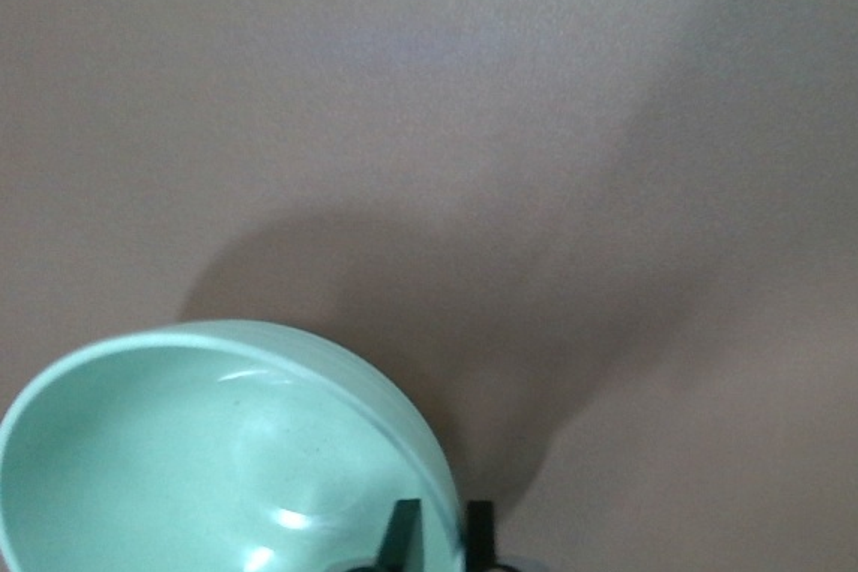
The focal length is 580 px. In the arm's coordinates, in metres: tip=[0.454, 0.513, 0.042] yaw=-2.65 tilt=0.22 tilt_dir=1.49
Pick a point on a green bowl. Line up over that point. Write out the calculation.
Green bowl: at (187, 461)
Going straight down, the gripper lands at: (444, 529)
Error right in the image ≈ -0.084 m
Error up in the image ≈ 0.009 m
Image right, in the arm's axes = (cos(yaw), sin(yaw)) = (cos(-2.65), sin(-2.65)) = (-0.882, -0.472)
Image up, in the arm's axes = (-sin(yaw), cos(yaw)) = (0.472, -0.882)
Move = error right * image right + error up * image up = -0.084 * (-0.882, -0.472) + 0.009 * (0.472, -0.882) = (0.078, 0.032) m
Target = tip + move = (0.454, 0.513) + (0.078, 0.032) = (0.532, 0.545) m
Length of the move = sqrt(0.078^2 + 0.032^2) = 0.084 m
Lined up before moving (within 0.02 m)? 0.084 >= 0.02, so no
